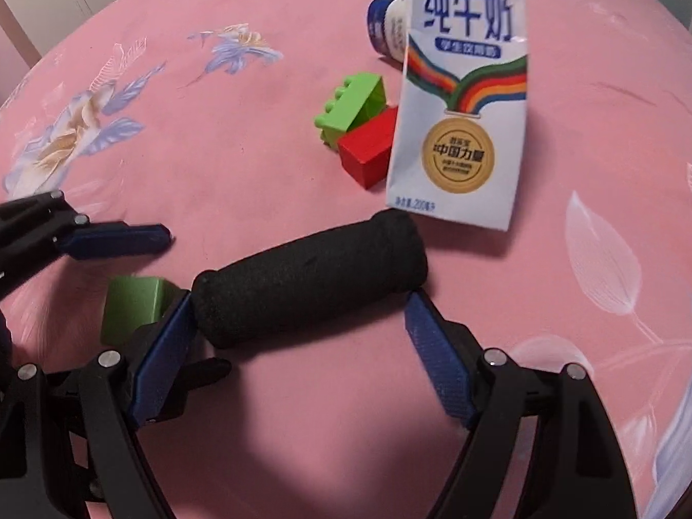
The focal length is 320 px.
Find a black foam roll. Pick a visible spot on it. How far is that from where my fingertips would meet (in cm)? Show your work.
Where the fingertips would meet: at (302, 301), depth ≈ 12.9 cm
Black foam roll: at (310, 280), depth ≈ 10.0 cm
Ahead = object depth - fingertip depth = 10.0 - 12.9 = -2.9 cm
Right of the fingertips ≈ 0.2 cm
Down from the fingertips ≈ -1.5 cm
Total distance = √(ahead² + right² + down²) = √((-2.9)² + 0.2² + (-1.5)²) = 3.3 cm
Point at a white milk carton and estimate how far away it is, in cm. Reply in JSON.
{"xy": [460, 104], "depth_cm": 9.1}
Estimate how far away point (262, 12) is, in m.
0.278
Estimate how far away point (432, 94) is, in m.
0.095
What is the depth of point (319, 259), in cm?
10.2
